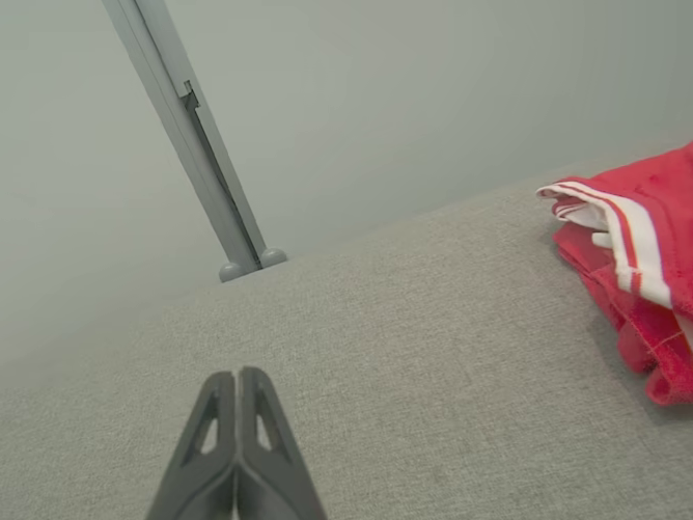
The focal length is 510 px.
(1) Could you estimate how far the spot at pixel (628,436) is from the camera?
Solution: 23.0 centimetres.
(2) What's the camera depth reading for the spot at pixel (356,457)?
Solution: 24.6 centimetres.
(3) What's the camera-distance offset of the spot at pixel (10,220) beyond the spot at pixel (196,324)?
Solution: 32.2 centimetres.
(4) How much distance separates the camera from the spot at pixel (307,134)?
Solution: 72.8 centimetres.
